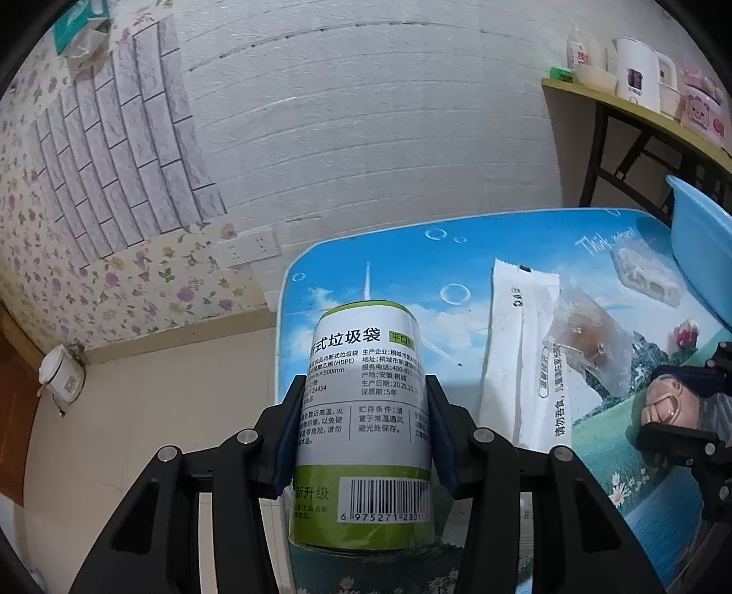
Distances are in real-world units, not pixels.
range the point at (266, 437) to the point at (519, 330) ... 0.135 meters
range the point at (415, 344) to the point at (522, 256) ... 0.165 meters
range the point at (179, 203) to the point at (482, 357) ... 0.772 meters
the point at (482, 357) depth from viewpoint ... 0.148 meters
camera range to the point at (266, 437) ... 0.078 meters
